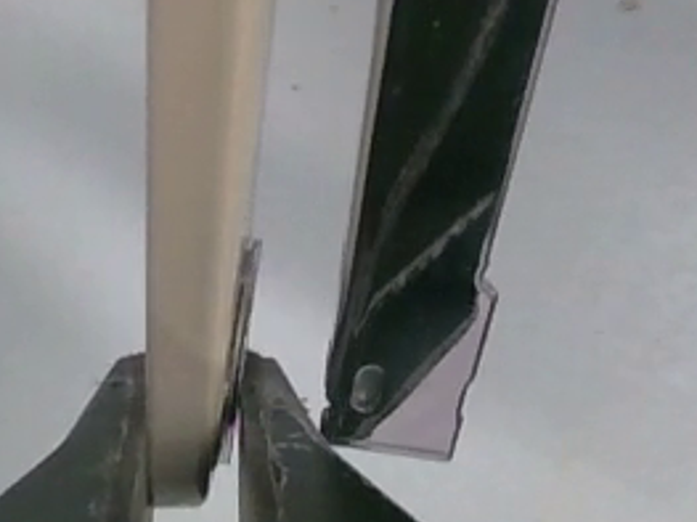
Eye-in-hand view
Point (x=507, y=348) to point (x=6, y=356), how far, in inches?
4.3 inches
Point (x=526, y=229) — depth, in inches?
9.2 inches
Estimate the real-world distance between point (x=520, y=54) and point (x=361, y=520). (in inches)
2.0 inches
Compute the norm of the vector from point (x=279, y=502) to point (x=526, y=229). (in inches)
6.2 inches
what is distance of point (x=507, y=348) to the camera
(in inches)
9.2 inches
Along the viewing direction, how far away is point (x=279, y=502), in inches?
3.4 inches
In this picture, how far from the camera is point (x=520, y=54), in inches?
4.3 inches
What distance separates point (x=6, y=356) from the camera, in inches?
8.5 inches
